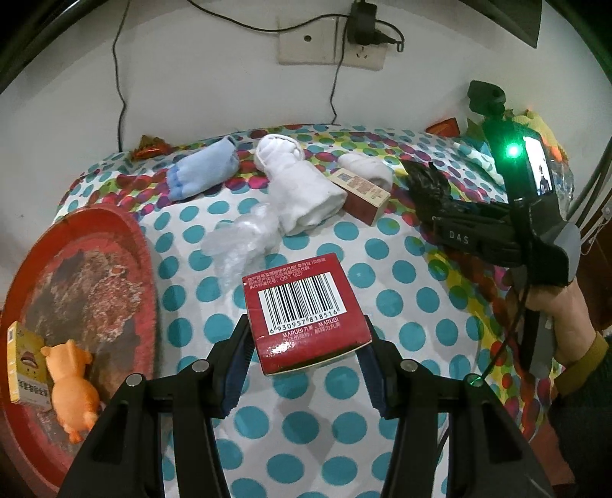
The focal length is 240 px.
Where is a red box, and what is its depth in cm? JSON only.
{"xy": [301, 302], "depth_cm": 9.3}
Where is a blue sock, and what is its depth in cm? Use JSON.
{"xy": [203, 172], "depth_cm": 23.5}
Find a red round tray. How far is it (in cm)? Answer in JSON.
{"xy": [126, 244], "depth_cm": 20.4}
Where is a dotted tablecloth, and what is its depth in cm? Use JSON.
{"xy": [405, 306], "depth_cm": 18.3}
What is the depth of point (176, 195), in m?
0.24
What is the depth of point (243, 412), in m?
0.13
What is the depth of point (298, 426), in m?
0.13
